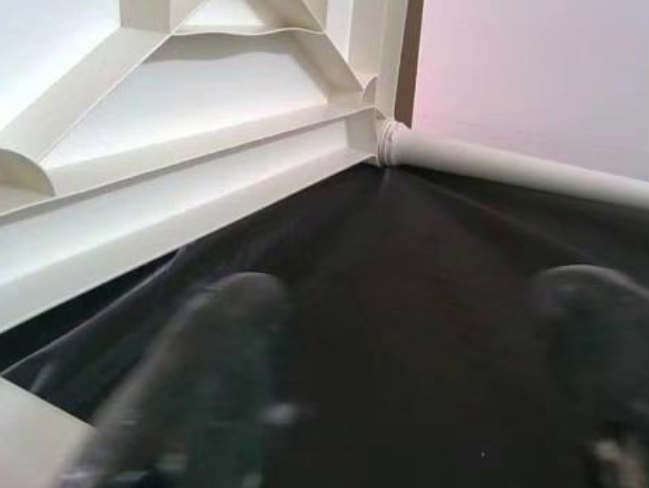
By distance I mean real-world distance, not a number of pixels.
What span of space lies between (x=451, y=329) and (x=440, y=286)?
53 mm

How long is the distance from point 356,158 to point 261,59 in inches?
7.84

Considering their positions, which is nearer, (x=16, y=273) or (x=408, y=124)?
(x=16, y=273)

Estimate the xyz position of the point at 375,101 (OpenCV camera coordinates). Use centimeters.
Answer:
(5.3, -14.5, 57.4)

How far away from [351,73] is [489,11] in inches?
10.30

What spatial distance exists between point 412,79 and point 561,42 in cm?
18.0

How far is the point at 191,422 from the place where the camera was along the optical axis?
0.210ft

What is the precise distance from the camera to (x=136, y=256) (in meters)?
0.317

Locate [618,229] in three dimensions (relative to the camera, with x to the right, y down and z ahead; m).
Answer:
(0.259, -0.012, 0.479)

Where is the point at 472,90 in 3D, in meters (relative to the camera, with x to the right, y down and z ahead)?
(0.184, -0.190, 0.686)

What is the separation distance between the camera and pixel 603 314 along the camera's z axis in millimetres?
76

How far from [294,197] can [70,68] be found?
0.244 metres

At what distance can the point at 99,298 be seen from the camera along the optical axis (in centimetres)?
30.7

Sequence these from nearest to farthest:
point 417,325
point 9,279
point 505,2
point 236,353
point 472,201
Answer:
point 236,353 → point 9,279 → point 417,325 → point 472,201 → point 505,2

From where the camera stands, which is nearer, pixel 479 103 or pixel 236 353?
pixel 236 353

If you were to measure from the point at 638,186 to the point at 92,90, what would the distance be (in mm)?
490

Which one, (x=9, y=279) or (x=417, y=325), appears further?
(x=417, y=325)

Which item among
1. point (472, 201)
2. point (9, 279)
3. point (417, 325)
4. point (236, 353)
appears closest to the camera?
point (236, 353)

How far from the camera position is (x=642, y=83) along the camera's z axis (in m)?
0.608

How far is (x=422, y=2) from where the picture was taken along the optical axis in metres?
0.672

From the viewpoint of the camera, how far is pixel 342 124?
54.8 centimetres

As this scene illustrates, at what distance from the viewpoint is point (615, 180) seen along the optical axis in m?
0.538

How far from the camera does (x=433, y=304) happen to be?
340mm
